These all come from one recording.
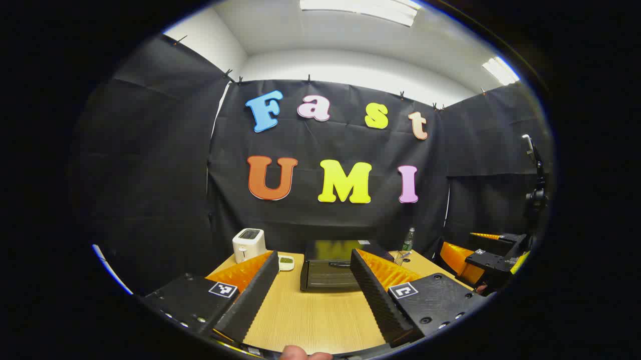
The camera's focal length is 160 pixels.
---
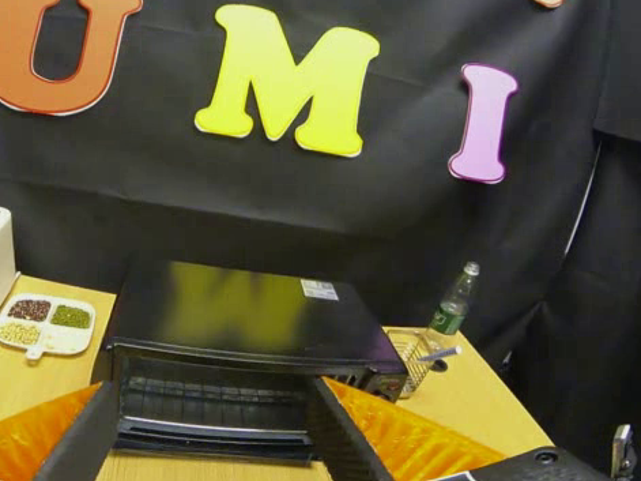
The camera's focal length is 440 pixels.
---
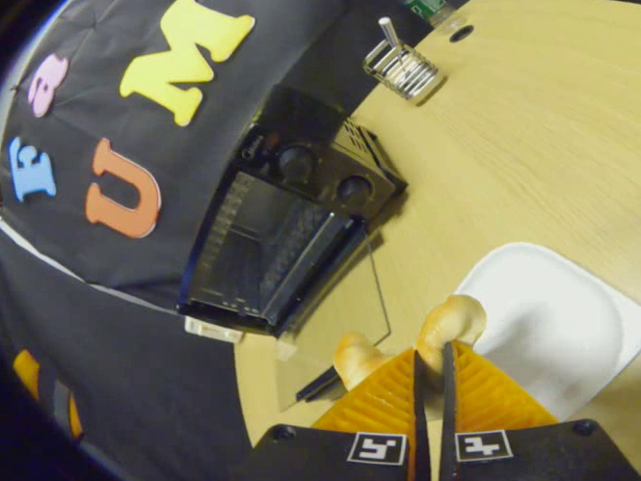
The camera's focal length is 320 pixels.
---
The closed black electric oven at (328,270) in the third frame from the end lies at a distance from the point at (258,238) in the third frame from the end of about 37.7cm.
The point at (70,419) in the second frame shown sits 10.5cm from the camera.
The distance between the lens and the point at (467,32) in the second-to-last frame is 82.8cm.
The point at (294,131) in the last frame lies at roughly 27.1cm from the camera.
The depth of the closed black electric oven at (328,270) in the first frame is 48.5cm.
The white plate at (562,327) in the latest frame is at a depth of 13.6cm.
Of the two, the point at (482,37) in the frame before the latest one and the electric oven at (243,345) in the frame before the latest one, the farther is the point at (482,37) in the frame before the latest one.
